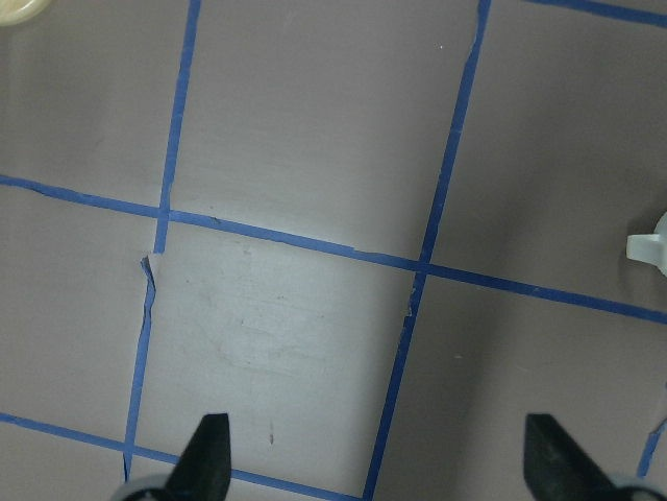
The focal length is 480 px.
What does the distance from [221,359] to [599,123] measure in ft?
1.30

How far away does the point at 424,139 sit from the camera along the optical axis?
0.42 metres

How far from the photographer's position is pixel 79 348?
46.8 centimetres

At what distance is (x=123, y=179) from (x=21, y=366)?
0.22 m

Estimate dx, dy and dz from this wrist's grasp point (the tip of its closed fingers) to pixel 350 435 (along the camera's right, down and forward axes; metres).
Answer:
(0.000, 0.119, 0.300)

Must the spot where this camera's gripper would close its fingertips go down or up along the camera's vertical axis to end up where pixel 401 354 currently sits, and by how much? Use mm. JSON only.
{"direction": "down", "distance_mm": 38}

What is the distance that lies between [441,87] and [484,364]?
25.0cm

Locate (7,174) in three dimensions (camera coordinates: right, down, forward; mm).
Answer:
(-309, -70, 449)

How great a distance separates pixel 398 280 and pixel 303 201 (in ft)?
0.36

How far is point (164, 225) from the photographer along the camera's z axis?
445 mm

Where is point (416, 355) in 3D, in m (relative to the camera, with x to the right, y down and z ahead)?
(0.072, 0.098, 0.445)

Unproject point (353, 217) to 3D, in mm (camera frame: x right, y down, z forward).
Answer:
(14, -29, 432)

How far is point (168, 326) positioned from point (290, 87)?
24.8 centimetres

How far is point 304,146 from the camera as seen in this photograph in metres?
0.43

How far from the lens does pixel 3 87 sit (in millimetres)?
438

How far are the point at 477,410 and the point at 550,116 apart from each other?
0.27m

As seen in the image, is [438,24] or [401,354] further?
[401,354]

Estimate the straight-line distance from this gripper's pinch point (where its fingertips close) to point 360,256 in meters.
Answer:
0.28

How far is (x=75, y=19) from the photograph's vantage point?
42.5 cm

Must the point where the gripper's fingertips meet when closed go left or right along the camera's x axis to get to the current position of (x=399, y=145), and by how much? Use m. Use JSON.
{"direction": "right", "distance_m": 0.042}

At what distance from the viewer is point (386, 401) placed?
1.488 ft

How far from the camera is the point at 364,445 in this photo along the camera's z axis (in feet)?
1.51

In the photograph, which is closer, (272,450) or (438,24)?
(438,24)

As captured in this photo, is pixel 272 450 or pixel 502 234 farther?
pixel 272 450

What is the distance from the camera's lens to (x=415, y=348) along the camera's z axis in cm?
44.4
